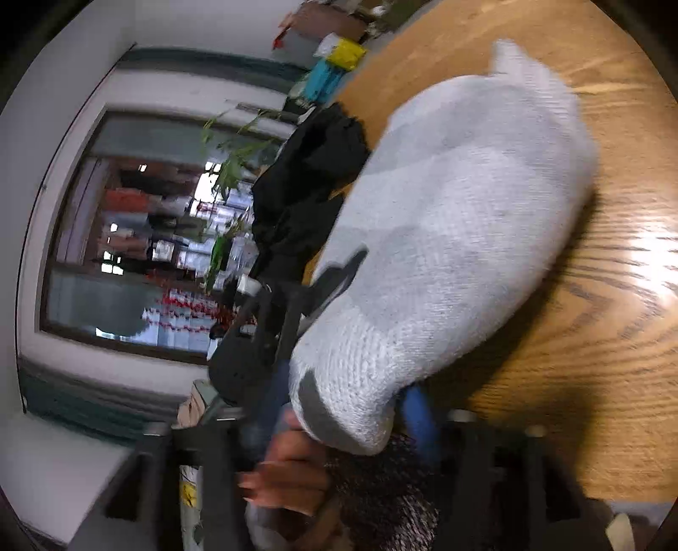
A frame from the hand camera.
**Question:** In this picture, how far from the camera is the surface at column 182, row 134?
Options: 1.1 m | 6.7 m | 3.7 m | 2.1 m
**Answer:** 2.1 m

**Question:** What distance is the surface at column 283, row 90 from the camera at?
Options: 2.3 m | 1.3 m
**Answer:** 2.3 m

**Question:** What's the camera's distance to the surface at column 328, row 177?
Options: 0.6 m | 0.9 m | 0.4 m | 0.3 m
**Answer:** 0.4 m

